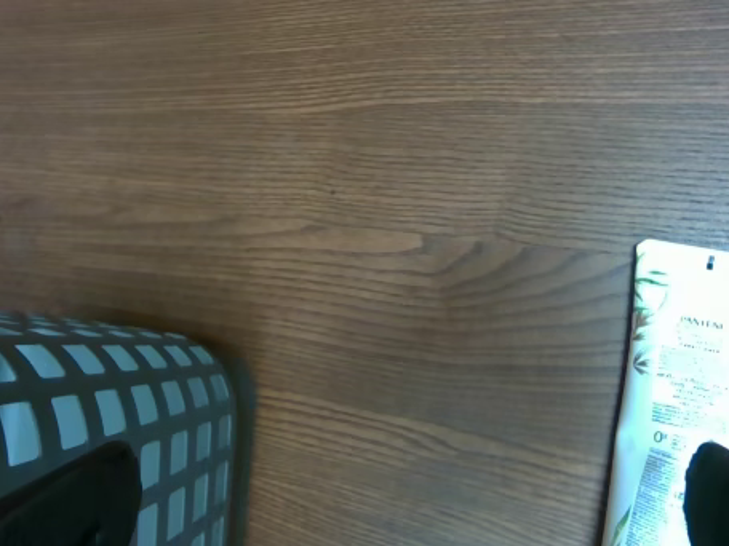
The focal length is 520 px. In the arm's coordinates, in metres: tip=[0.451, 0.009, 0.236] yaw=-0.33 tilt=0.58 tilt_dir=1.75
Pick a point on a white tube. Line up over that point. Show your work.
White tube: pixel (710, 294)
Spot straight below the gripper: (519, 359)
Offset right in the image ≈ 0.103 m
Offset up in the image ≈ 0.039 m
Image right, in the arm's axes = (cos(yaw), sin(yaw)) = (cos(-0.33), sin(-0.33)) = (0.946, -0.324)
Image up, in the arm's axes = (-sin(yaw), cos(yaw)) = (0.324, 0.946)
Move = offset right * image right + offset up * image up = 0.103 * (0.946, -0.324) + 0.039 * (0.324, 0.946) = (0.110, 0.004) m
Target = tip + move = (0.451, 0.009) + (0.110, 0.004) = (0.561, 0.013) m
Length of the move = sqrt(0.110^2 + 0.004^2) = 0.110 m
Lined up to begin with (within 0.02 m)? 0.110 >= 0.02, so no
